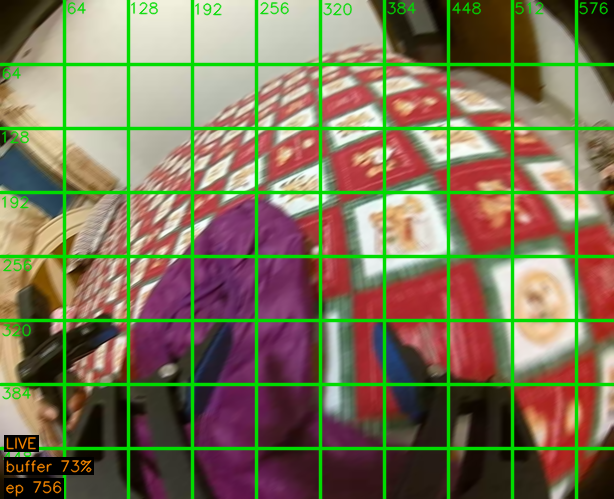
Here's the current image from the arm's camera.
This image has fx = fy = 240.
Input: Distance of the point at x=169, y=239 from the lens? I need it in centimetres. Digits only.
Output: 36.8
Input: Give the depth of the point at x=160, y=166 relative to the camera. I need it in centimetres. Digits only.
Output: 85.8
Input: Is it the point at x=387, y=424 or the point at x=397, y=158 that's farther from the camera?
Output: point at x=397, y=158
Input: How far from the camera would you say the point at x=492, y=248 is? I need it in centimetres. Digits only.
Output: 11.7
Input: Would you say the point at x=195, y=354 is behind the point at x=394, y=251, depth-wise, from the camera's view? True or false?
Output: False.
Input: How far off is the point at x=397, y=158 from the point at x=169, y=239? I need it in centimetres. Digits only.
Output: 36.9
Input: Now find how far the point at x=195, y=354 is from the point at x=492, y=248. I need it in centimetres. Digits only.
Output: 17.8
